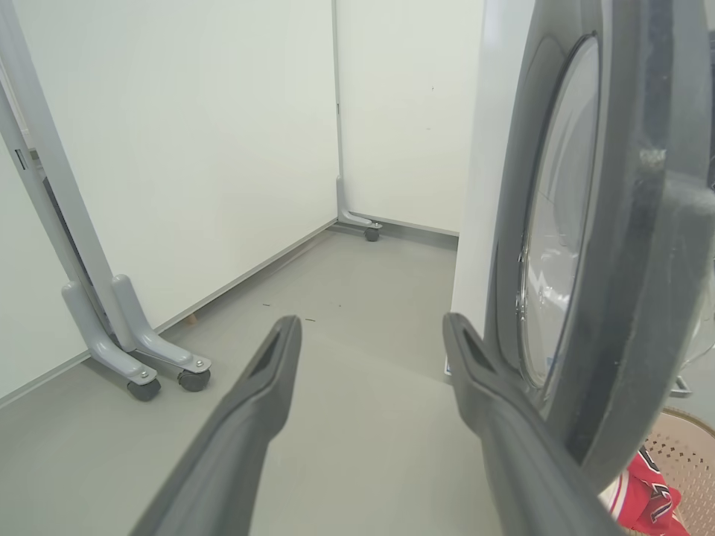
Comparing how far the surface at (438, 150) and the surface at (310, 229) are from the camera, the farther is the surface at (310, 229).
The surface at (617, 232) appears at a camera distance of 114 mm.
Of the surface at (217, 281) and the surface at (662, 487), the more distant from the viewpoint is the surface at (217, 281).
Of the two, the surface at (648, 151) and the surface at (379, 48), the one nearest the camera is the surface at (648, 151).
